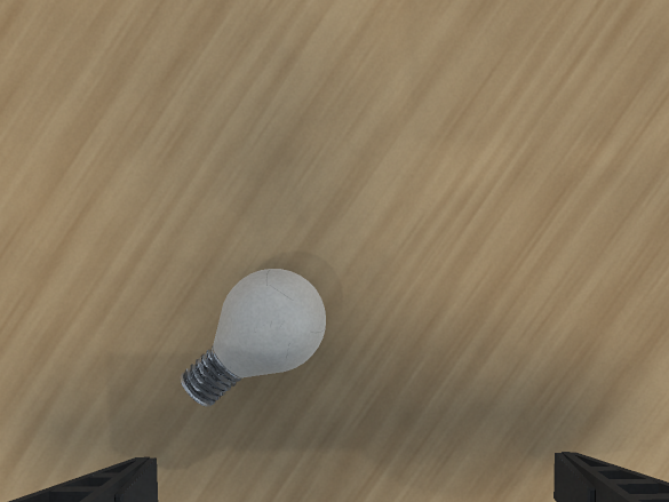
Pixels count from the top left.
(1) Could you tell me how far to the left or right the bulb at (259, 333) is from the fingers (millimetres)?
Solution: 23 millimetres left
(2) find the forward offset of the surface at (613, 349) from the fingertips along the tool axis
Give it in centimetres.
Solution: about 1.7 centimetres
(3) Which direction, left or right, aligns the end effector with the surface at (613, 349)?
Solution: right
